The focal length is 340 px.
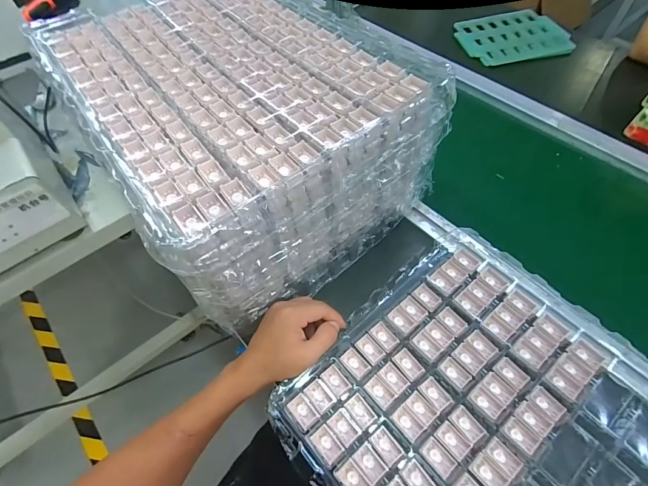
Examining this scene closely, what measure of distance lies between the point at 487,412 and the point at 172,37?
63.5cm

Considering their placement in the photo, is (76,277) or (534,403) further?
(76,277)

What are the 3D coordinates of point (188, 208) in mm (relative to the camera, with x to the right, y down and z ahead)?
(-124, -32, 314)

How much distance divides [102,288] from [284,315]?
1055 mm

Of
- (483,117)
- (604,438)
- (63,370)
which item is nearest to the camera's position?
(604,438)

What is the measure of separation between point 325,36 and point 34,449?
135.0cm

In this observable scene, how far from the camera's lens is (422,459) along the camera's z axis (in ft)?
1.134

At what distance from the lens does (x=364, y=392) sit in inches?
14.89

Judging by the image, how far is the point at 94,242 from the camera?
0.647m

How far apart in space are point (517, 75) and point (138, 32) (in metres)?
0.735

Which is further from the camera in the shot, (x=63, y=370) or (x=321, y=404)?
(x=63, y=370)

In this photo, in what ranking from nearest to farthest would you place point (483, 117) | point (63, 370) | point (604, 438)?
point (604, 438) < point (483, 117) < point (63, 370)

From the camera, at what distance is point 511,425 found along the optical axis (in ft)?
1.166

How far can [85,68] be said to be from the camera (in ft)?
1.511

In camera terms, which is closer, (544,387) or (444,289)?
(544,387)

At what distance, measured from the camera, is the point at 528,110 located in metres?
0.650

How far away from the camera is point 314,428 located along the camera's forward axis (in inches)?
14.29

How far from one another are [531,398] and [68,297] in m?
1.371

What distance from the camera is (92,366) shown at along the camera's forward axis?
3.735ft

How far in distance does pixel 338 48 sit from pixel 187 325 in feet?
3.149

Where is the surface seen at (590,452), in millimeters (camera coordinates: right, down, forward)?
(281, 221, 350)

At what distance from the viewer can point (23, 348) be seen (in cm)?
120.1

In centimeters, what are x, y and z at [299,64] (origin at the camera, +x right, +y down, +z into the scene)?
(-3.1, -22.6, 44.1)
